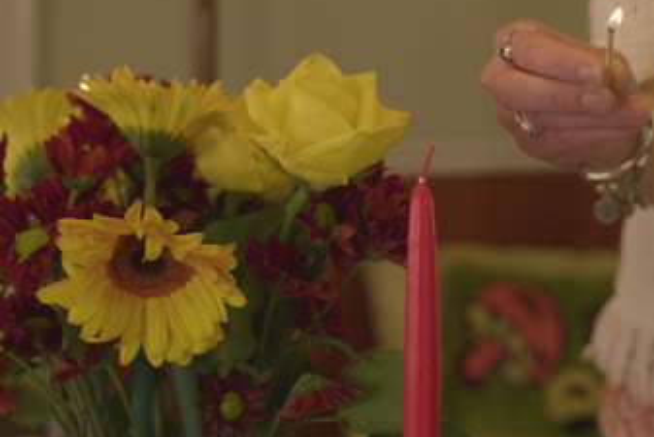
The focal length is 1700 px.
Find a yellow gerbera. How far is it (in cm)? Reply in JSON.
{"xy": [144, 286], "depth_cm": 86.4}
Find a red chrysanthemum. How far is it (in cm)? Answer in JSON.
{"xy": [369, 218], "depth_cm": 90.5}
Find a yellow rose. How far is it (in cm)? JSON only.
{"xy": [325, 121], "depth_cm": 87.1}
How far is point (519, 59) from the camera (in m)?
1.042
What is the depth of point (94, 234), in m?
0.835
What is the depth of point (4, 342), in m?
0.885
